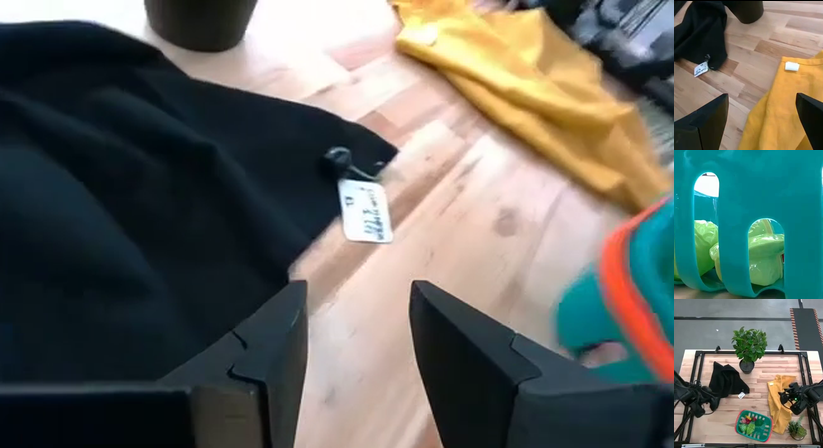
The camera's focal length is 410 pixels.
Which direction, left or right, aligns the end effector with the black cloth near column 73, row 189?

left

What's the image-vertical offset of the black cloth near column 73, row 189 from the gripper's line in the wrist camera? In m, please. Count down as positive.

-0.005

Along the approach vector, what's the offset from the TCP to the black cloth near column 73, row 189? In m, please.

0.103

